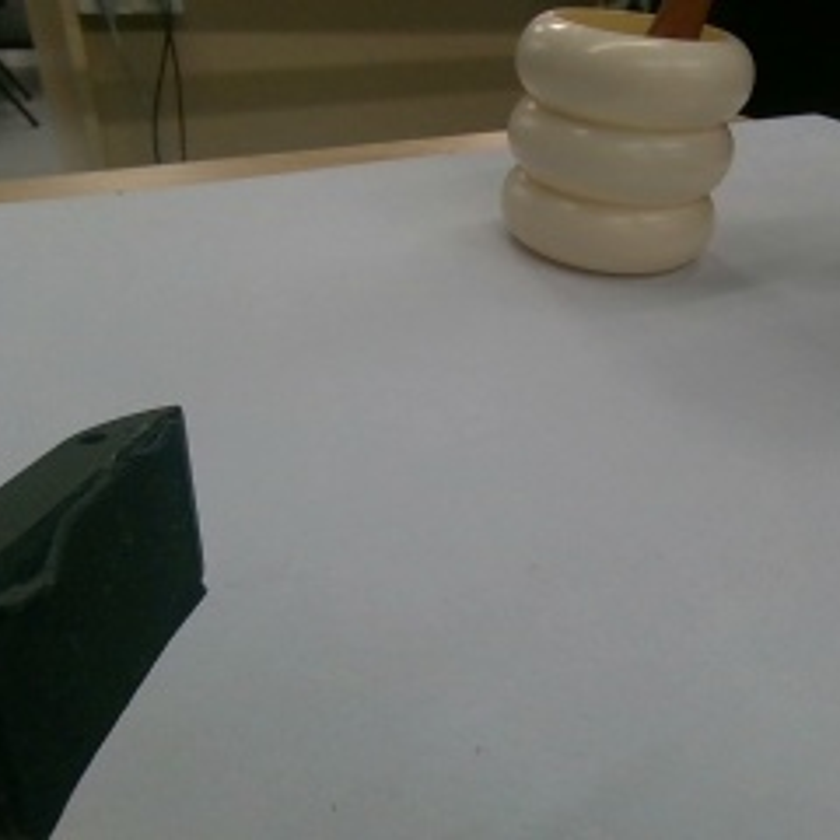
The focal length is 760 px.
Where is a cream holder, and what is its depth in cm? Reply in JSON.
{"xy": [621, 134], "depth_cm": 31.4}
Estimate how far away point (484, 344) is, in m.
0.288
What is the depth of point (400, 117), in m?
1.613
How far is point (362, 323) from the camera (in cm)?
29.3
